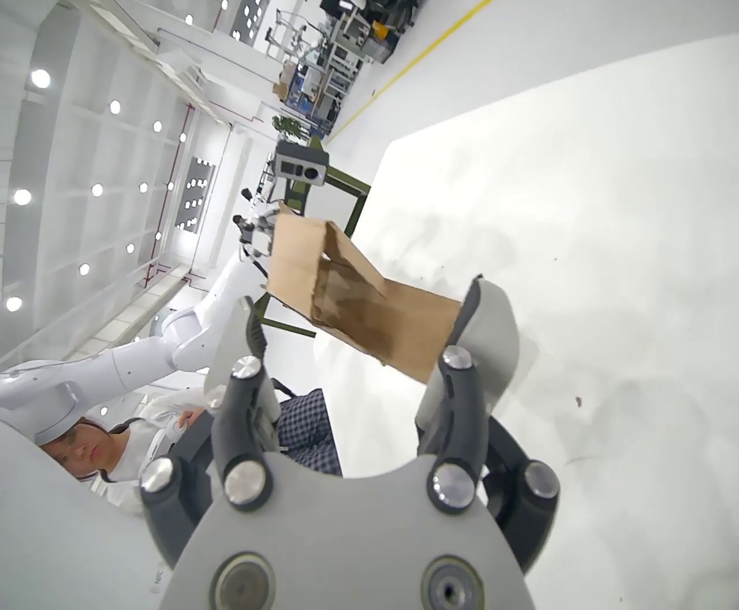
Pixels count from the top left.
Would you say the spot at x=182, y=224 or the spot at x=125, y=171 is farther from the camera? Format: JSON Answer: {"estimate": "spot at x=182, y=224"}
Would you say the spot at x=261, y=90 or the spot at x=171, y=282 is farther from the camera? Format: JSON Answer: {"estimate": "spot at x=171, y=282"}
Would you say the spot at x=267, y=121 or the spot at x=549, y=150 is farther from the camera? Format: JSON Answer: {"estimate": "spot at x=267, y=121"}
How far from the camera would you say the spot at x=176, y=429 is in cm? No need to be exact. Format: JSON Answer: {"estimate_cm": 79}
